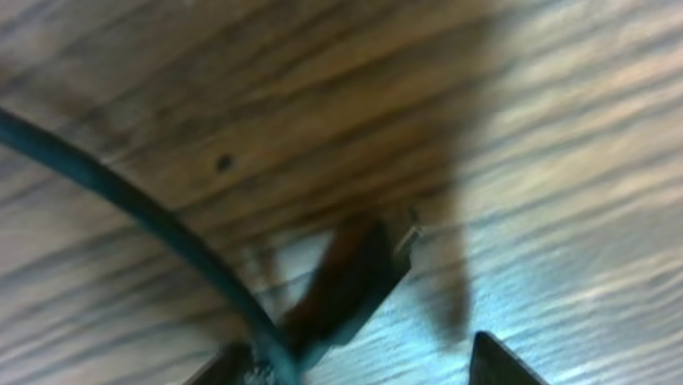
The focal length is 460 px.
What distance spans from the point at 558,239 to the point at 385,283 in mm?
37

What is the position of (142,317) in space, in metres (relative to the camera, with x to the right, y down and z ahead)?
(-0.039, 0.025, 0.095)

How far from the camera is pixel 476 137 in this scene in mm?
82

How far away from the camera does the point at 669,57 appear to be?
77 mm

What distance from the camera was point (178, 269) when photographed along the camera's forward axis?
91 millimetres

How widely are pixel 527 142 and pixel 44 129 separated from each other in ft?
0.272

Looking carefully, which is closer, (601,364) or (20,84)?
(20,84)

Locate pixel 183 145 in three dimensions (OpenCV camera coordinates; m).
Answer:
(-0.027, -0.008, 0.080)

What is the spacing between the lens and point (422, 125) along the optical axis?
8.0 cm

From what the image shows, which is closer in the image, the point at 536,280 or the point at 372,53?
the point at 372,53

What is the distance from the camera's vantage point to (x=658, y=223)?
91 millimetres

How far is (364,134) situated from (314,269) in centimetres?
2.9

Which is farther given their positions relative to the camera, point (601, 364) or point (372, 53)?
point (601, 364)

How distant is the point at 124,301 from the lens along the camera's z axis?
3.67 inches

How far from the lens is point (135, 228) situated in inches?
3.41

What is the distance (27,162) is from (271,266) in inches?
1.77

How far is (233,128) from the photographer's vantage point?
7.9 cm

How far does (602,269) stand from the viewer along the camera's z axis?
9.6 cm

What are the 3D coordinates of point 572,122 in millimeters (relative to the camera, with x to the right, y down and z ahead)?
(42, -13, 81)

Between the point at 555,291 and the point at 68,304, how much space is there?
9.9 centimetres
